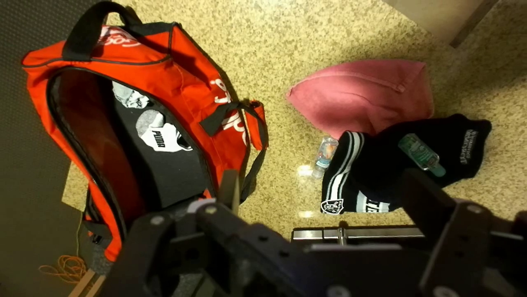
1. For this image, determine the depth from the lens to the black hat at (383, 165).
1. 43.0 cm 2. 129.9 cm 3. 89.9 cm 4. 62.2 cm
4.
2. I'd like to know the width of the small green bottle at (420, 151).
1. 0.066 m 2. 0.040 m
2.
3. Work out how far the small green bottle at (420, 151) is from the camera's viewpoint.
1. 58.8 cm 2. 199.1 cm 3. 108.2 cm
1.
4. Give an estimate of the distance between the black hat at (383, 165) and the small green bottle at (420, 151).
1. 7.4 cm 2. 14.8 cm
1.
